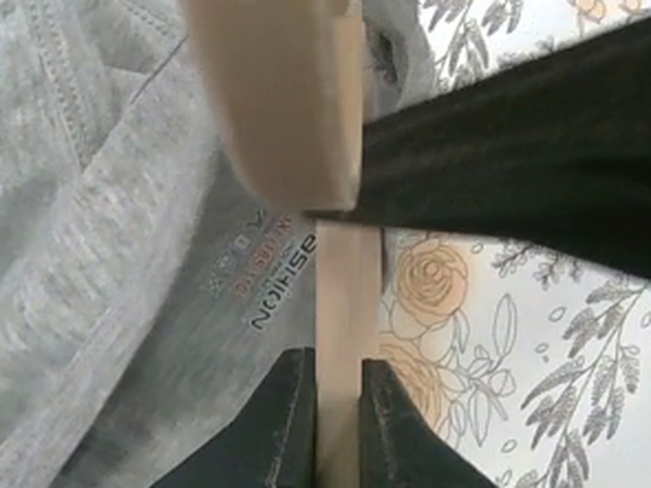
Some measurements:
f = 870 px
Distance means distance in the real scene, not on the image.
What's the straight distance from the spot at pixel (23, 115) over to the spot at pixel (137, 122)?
It's about 2.5cm.

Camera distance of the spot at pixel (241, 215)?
24.4cm from the camera.

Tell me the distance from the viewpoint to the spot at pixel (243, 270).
Looks like 24.3cm.

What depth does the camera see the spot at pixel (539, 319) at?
The spot at pixel (539, 319) sits about 29.0cm away.

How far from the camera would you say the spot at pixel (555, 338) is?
29.1cm.

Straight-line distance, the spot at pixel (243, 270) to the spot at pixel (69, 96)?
Around 7.1cm.

